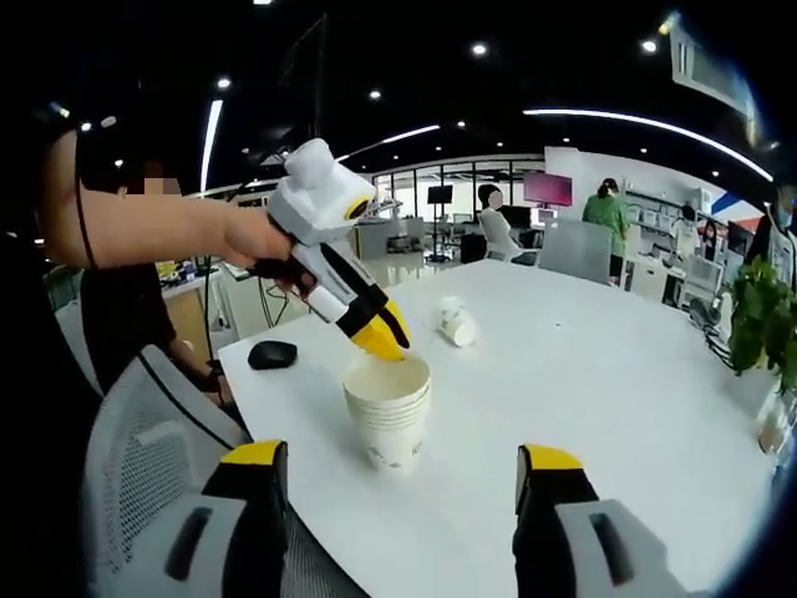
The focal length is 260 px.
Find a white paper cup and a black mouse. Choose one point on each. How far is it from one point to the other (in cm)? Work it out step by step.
White paper cup: pixel (369, 383), depth ~ 21.6 cm
Black mouse: pixel (269, 354), depth ~ 42.6 cm
Gap in the image plane ~ 20.8 cm
Depth gap = 42.6 - 21.6 = 21.0 cm
Distance = sqrt(gap in the image plane**2 + depth gap**2) = sqrt(20.8**2 + 21.0**2) = 29.6 cm
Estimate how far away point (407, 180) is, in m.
5.132
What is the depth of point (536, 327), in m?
0.528
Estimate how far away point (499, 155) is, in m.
4.554
